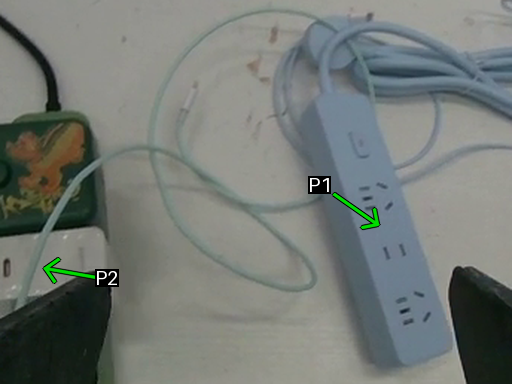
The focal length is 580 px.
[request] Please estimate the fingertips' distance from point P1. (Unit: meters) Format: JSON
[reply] {"value_m": 0.205}
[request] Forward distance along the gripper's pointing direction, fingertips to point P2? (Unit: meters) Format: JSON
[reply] {"value_m": 0.061}
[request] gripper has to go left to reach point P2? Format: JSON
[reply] {"value": true}
